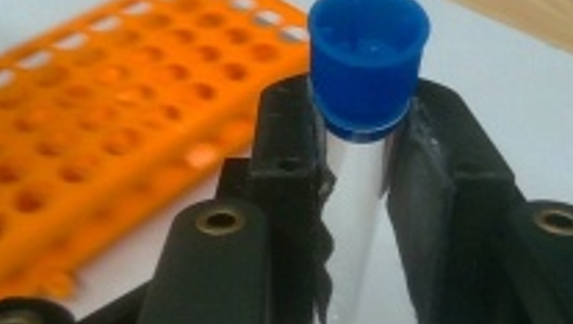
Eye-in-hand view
Give the depth of the spot at (405, 209) relative to the camera. In inches, please. Answer in a sentence. It's roughly 3.5 inches from the lens.
If you measured straight from the spot at (524, 289) to the blue cap at (369, 59) with a ruler, what would you get? In inches, please. Tell me briefly. ~1.2 inches
What is the distance between the camera and the blue cap at (369, 59)? In inches, please. Tell me briefly. About 2.8 inches from the camera.
Work out how far the spot at (114, 203) is from the camera's viewpoint. In inches, please. Answer in a sentence. That's 11.5 inches.
how far away is the spot at (568, 181) from the camera in this shot
In inches, please. Tell me briefly. Roughly 12.5 inches.
Given 10 inches, is the spot at (571, 117) nearer the camera than that? no
Which of the spot at (272, 211) or the spot at (125, 87) is the shorter distance from the camera? Answer in a sentence. It looks like the spot at (272, 211) is nearer.
What's the distance from my viewpoint to the spot at (524, 289)? In inches, please. Tell me briefly. 2.6 inches from the camera.
